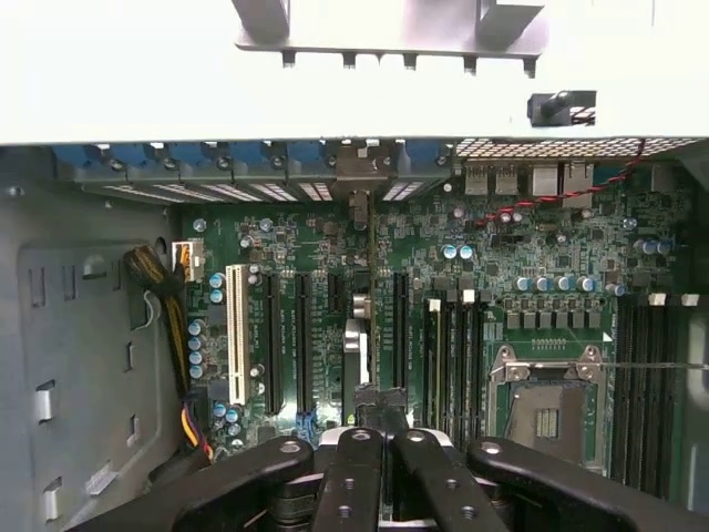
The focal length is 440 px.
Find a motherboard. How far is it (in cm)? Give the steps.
Position in the image: (491, 316)
Endpoints: (189, 316), (636, 320)
Apparent span = √((636 − 189)² + (320 − 316)²) = 447 px
Physical span ≈ 28.6 cm
Distance from the camera = focal length × physical span / apparent span = 440 × 28.6 / 447 = 28.2 cm
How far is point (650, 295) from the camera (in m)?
0.260
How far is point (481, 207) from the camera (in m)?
0.272
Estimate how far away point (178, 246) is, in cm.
25.1
